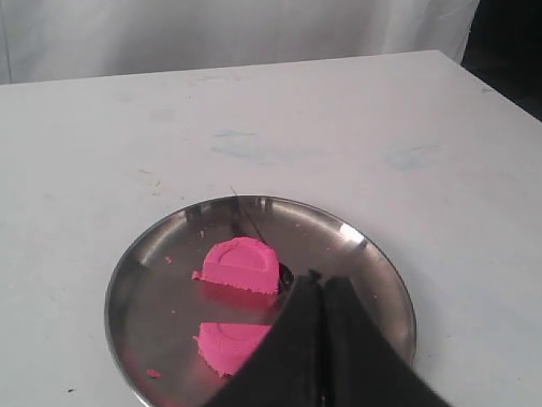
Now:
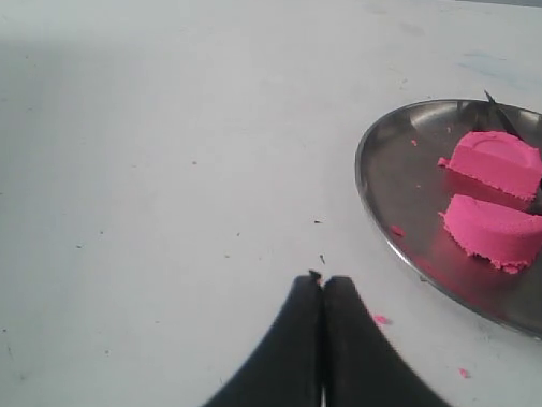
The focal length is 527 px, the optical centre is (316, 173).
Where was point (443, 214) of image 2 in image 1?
[197, 338]
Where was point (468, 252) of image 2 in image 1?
[220, 374]
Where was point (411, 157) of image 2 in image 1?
[166, 278]
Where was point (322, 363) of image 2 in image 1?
on the gripper
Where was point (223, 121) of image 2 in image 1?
out of view
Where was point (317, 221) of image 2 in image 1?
[70, 390]
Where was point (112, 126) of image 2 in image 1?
out of view
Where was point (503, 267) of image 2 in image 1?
hidden
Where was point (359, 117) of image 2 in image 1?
[111, 242]
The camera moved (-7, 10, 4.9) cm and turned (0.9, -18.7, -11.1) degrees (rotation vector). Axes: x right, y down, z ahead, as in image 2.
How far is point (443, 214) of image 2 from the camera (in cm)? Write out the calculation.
Same point in image 1: (197, 338)
Lens distortion: small
Without the rotation = (197, 338) rotated by (-0.9, 18.7, 11.1) degrees = (340, 333)
Shift in y = 333 - 214 = 119 px
Pixels from centre = 333 - 173 = 160 px
Depth = (focal length × move down - pixels from centre × move ahead) / shift = (527 × 10 - 160 × 4.9) / 119 = (5270 - 784) / 119 = 4486 / 119 = 37.7 cm
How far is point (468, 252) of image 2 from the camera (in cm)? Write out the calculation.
Same point in image 1: (220, 374)
Lens distortion: small
Without the rotation = (220, 374) rotated by (-0.9, 18.7, 11.1) degrees = (355, 375)
Shift in y = 375 - 252 = 123 px
Pixels from centre = 375 - 173 = 202 px
Depth = (focal length × move down - pixels from centre × move ahead) / shift = (527 × 10 - 202 × 4.9) / 123 = (5270 - 989.8) / 123 = 4280.2 / 123 = 34.8 cm
